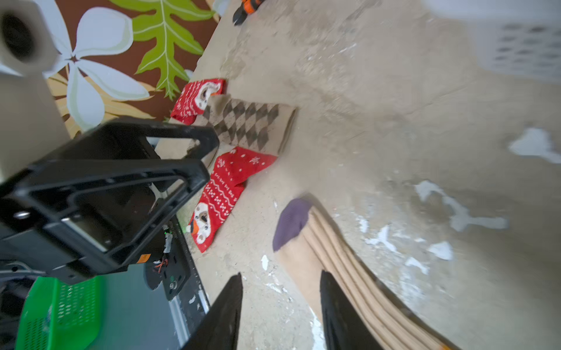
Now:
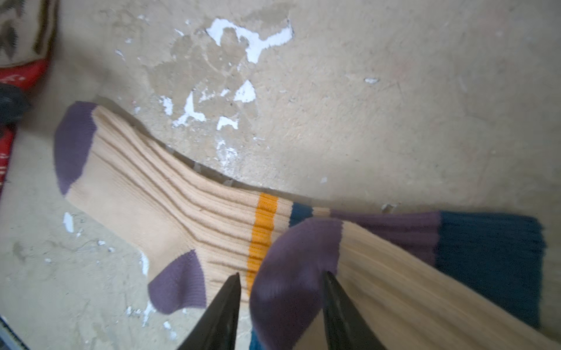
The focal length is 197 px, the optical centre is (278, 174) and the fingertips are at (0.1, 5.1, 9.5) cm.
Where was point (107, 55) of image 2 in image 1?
[322, 168]
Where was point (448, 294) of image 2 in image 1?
out of view
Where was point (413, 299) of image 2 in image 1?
out of view
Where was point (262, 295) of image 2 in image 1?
out of view
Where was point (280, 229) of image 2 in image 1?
out of view
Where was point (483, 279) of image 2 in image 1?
out of view
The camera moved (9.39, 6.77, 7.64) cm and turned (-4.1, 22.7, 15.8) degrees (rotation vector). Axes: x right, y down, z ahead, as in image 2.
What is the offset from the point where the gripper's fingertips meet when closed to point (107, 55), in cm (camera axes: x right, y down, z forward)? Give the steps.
In image 1: (322, 168)
Lens distortion: small
Without the rotation = (322, 168) rotated by (4.1, -22.7, -15.8) degrees = (239, 153)
Disparity in x = 239 - 107 = 132 px
Pixels from centre = 239 - 278 = -39 px
Depth = (focal length · move right - pixels from centre · move ahead) / disparity = (197 · 9.39 - (-39) · 7.64) / 132 = (1849.83 - (-297.96)) / 132 = 2147.79 / 132 = 16.3 cm
Right of the camera ≈ -14.2 cm
Down from the camera ≈ -9.2 cm
Offset = (right, down, depth) - fingertips = (-14.2, -9.2, 16.3) - (0.1, 5.1, 9.5) = (-14.3, -14.3, 6.8) cm
Is that point where the fingertips would close? no
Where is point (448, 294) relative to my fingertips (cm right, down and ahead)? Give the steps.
In image 1: out of view, so can't triangulate
Estimated depth ≈ 8.9 cm
Right of the camera ≈ 7.7 cm
Down from the camera ≈ 5.1 cm
Offset = (right, down, depth) - fingertips = (7.7, 5.1, 8.9) - (0.1, 5.1, 9.5) = (7.6, 0.0, -0.6) cm
Is that point where the fingertips would close? no
